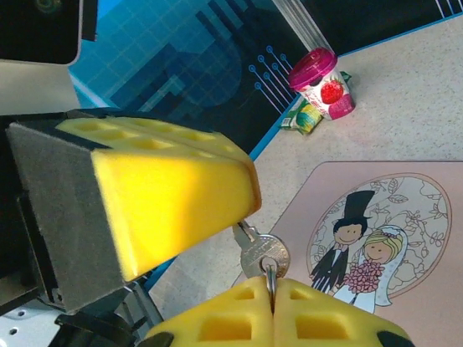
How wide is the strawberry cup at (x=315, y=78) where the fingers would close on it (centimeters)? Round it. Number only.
7

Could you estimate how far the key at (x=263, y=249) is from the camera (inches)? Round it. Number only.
4

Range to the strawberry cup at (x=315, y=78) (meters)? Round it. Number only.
0.54

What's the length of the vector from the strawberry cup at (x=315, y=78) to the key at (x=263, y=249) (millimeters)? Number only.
495

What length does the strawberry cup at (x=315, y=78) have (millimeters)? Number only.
125

